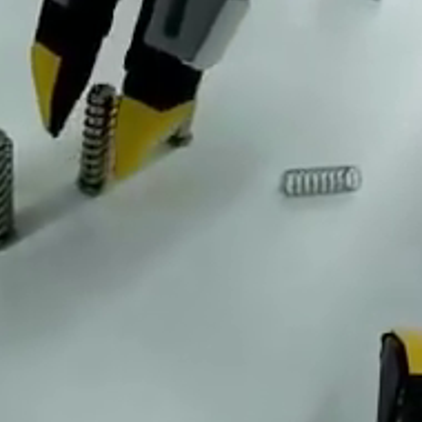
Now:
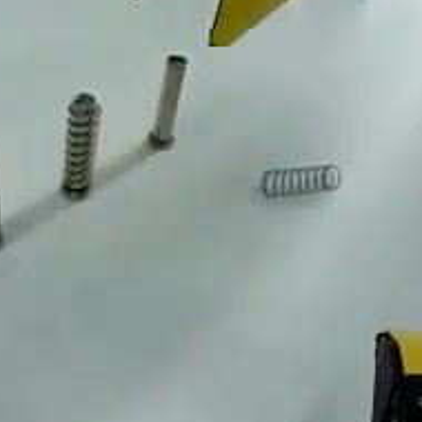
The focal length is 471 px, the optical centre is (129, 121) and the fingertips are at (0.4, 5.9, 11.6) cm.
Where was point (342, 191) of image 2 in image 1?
[361, 192]
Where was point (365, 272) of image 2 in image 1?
[384, 273]
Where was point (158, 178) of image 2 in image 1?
[175, 176]
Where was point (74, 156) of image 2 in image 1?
[91, 149]
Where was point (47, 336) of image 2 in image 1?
[59, 334]
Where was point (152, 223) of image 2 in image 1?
[169, 220]
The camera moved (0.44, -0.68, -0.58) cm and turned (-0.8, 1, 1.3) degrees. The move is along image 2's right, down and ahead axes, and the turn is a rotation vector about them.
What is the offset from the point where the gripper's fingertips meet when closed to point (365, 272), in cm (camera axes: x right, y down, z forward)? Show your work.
Match in image 1: (384, 273)
Lens distortion: too large to triangulate
Depth by eye ≈ 22.4 cm
Right of the camera ≈ 12.8 cm
Down from the camera ≈ 8.2 cm
Offset = (right, down, depth) − fingertips = (12.8, 8.2, 22.4) − (0.4, 5.9, 11.6) = (12.4, 2.3, 10.8) cm
If I closed now, would that point be between the fingertips? no
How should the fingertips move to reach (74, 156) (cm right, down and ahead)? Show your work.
Match in image 1: (91, 149)
Lens distortion: small
Without the rotation = (91, 149) rotated by (0.8, -1, -1.3) degrees = (83, 143)
Shift in y = 143 − 156 = -13 px
Pixels from centre = 143 − 121 = 22 px
Depth = (focal length × move down − pixels from centre × move ahead) ÷ shift = (471 × (-0.68) − 22 × (-0.58)) ÷ (-13) = (-320.28 − (-12.76)) ÷ (-13) = -307.52 ÷ (-13) = 23.7 cm
Right of the camera = (x − centre x) × depth ÷ focal length = (74 − 129) × 23.7 ÷ 471 = -2.8 cm
Down from the camera = (y − centre y) × depth ÷ focal length = (156 − 121) × 23.7 ÷ 471 = 1.8 cm
Offset = (right, down, depth) − fingertips = (-2.8, 1.8, 23.7) − (0.4, 5.9, 11.6) = (-3.2, -4.1, 12.1) cm
If I closed now, would that point be between the fingertips? no
